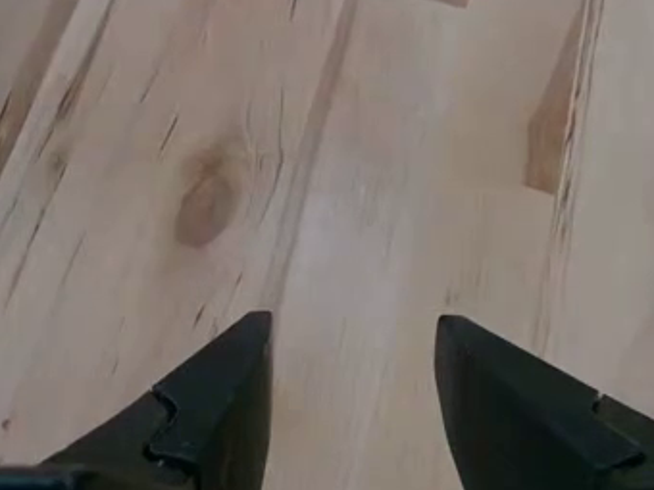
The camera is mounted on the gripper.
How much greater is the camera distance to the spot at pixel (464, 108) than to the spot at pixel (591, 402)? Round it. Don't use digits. fourteen centimetres
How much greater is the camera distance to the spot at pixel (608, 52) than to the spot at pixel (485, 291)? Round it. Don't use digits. three centimetres
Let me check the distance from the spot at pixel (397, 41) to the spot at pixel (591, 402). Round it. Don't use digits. seventeen centimetres
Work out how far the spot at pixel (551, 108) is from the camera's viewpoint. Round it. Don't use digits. twenty-two centimetres
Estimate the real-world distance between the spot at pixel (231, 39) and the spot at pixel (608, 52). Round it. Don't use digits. fourteen centimetres
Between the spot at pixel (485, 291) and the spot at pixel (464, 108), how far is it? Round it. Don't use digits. six centimetres
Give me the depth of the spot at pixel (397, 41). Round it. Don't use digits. twenty-two centimetres
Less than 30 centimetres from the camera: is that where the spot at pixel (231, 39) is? yep
